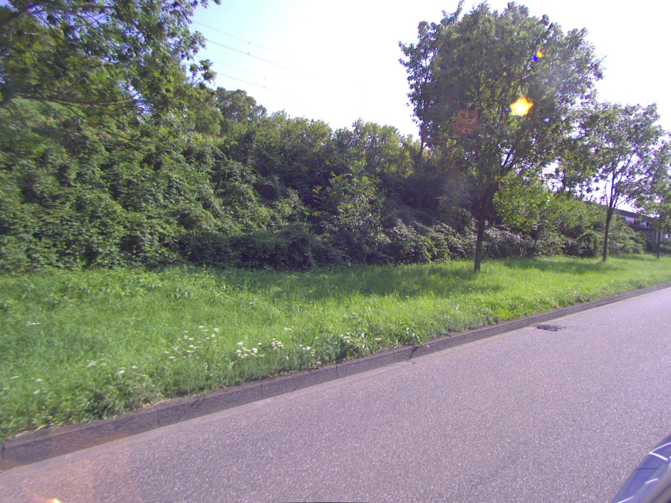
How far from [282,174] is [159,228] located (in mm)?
7965

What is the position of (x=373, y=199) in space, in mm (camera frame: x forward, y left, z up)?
(18540, -1687, 2232)

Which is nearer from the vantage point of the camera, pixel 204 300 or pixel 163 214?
pixel 204 300

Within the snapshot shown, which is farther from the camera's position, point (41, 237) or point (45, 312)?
point (41, 237)

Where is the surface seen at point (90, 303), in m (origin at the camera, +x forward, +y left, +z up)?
(6.63, 3.93, -0.80)

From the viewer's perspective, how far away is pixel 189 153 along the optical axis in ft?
51.4

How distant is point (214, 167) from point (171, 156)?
180 centimetres

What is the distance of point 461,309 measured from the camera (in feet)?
23.7

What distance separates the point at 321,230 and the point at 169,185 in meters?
5.17

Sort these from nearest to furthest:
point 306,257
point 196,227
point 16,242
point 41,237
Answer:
point 16,242, point 41,237, point 196,227, point 306,257

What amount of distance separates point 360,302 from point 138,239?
221 inches

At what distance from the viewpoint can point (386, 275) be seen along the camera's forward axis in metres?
12.2

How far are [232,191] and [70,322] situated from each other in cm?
974

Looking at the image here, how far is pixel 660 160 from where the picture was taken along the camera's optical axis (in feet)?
72.6

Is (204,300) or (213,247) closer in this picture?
(204,300)

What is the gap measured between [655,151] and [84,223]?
2882cm

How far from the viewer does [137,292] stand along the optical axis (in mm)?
7122

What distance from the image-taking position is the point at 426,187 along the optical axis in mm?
22227

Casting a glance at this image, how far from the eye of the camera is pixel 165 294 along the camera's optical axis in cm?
714

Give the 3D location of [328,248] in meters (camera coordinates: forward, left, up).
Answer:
(13.22, 0.21, 0.08)

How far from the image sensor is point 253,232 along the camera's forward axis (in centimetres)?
1157

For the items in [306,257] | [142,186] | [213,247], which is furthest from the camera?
[142,186]

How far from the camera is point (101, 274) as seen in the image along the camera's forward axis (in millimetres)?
8093
